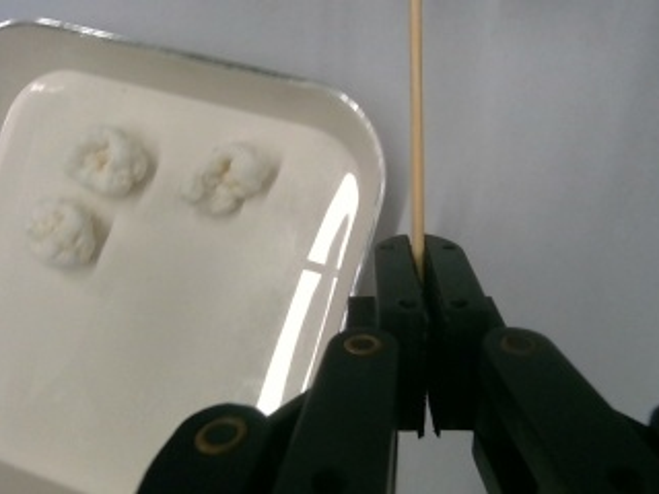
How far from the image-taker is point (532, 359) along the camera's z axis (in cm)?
6.3

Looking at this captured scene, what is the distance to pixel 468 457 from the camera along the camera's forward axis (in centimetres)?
13.0

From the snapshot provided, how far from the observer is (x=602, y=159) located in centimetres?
13.1

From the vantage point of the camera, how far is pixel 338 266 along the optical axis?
0.464ft

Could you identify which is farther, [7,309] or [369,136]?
[7,309]

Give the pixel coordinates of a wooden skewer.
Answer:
(414,124)

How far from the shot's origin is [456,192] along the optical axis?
0.455ft

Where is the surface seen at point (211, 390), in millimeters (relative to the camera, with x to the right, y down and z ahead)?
(-37, 46, 146)

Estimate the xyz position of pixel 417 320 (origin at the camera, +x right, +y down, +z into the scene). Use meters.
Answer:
(0.015, 0.013, 0.076)

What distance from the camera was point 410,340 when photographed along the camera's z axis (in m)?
0.076

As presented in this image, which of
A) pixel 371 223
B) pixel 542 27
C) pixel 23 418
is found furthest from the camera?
pixel 23 418

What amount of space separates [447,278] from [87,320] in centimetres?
12.8

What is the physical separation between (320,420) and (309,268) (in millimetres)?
89

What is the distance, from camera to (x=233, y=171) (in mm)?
141

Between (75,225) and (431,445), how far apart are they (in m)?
0.131

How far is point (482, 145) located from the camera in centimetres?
13.8

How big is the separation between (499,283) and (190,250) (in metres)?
0.100

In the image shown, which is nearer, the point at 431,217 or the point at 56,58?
the point at 431,217
